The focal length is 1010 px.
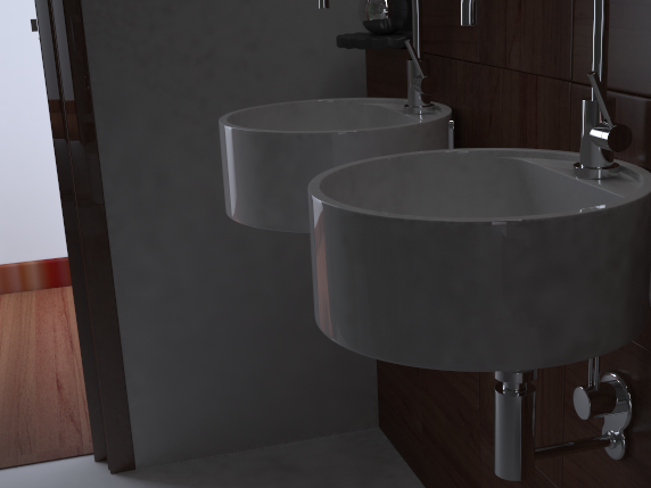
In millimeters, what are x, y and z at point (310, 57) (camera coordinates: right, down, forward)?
(-34, -412, 2251)

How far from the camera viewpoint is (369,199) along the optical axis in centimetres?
138

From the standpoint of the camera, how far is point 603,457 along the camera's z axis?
142cm

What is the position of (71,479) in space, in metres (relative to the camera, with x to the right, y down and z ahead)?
(-0.59, 0.55, 2.35)

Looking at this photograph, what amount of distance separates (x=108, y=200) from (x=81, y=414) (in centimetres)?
75

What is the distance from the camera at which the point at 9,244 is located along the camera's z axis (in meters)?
3.74

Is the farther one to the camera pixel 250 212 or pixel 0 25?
pixel 0 25

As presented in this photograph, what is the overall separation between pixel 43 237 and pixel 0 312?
1.15 ft

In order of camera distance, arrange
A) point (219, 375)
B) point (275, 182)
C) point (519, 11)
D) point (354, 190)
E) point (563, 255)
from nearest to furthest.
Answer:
point (563, 255)
point (354, 190)
point (519, 11)
point (275, 182)
point (219, 375)

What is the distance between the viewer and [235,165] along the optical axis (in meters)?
1.72

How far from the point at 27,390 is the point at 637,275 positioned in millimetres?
2149

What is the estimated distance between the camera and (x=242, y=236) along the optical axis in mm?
2310

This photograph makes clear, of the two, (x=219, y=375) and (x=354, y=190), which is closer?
(x=354, y=190)

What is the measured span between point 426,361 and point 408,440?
1.27m

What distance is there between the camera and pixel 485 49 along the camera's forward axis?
5.44 feet

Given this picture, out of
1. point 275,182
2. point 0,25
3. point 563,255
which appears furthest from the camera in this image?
point 0,25

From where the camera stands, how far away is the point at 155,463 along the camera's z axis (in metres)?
2.39

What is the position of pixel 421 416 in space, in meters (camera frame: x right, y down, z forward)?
(0.21, 0.38, 2.19)

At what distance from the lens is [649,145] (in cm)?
122

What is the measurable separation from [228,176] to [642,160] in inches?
30.0

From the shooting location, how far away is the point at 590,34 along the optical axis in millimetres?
1333

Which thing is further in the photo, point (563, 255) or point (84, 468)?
point (84, 468)

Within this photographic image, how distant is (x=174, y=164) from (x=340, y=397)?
2.33 ft
